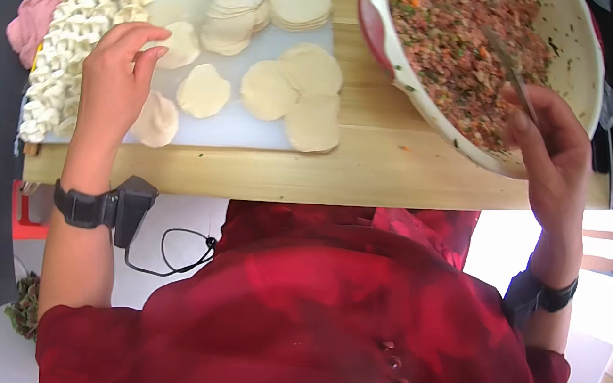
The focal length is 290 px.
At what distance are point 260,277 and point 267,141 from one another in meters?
0.156

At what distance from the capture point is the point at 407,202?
335 millimetres

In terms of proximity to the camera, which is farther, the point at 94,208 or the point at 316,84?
the point at 316,84

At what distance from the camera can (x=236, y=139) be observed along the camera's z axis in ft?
0.998

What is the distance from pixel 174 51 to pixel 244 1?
10.6 cm

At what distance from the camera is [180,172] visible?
0.322 metres

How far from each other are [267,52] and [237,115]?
84mm

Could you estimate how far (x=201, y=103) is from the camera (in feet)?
0.981

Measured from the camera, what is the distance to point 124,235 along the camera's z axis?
0.807ft

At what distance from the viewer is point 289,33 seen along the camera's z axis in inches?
12.11

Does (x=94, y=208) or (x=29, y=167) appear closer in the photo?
(x=94, y=208)

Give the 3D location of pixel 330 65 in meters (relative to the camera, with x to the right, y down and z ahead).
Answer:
(0.032, -0.142, 0.309)

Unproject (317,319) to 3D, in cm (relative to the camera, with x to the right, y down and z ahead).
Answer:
(1.0, 9.0, 19.2)

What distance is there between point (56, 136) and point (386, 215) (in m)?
0.489

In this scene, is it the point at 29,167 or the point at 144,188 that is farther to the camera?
the point at 29,167

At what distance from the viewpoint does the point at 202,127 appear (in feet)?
0.984

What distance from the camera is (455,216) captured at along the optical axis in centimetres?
52.2

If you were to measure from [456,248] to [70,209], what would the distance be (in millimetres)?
602

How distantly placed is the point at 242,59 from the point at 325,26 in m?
0.110

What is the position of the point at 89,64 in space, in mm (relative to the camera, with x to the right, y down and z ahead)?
(-183, -112, 182)

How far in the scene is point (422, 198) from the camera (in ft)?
1.095
